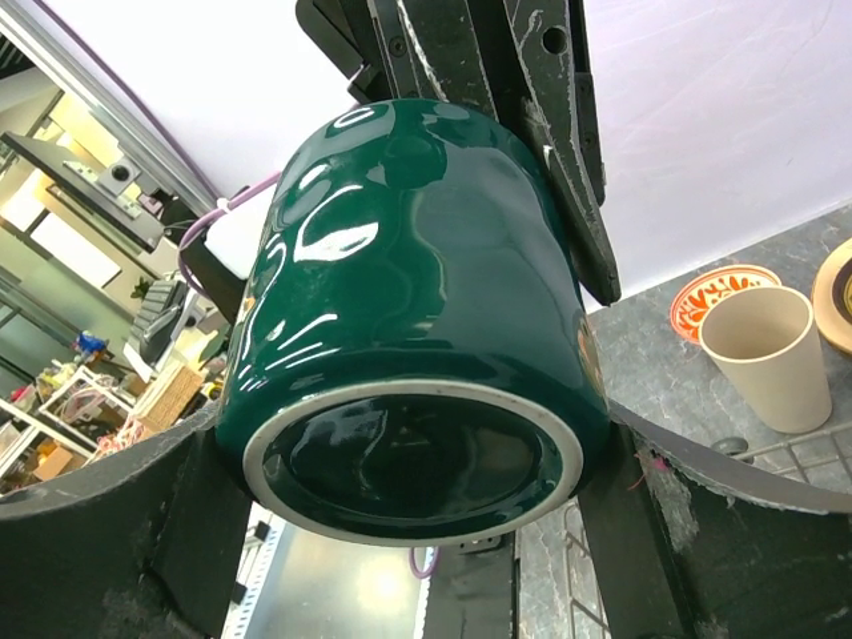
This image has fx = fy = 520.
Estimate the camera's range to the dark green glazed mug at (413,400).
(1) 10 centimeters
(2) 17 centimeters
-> (1)
